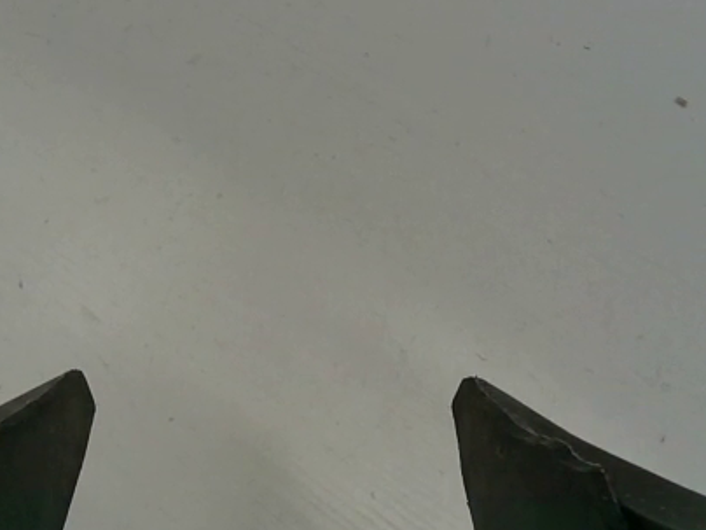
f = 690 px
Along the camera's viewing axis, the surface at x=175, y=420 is 0.27 meters out.
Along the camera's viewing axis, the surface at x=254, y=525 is 0.25 meters out.
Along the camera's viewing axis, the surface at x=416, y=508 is 0.26 meters out.
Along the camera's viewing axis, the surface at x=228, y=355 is 0.29 meters out.
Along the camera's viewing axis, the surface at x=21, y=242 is 0.31 meters out.
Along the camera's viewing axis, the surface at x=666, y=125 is 0.36 meters out.
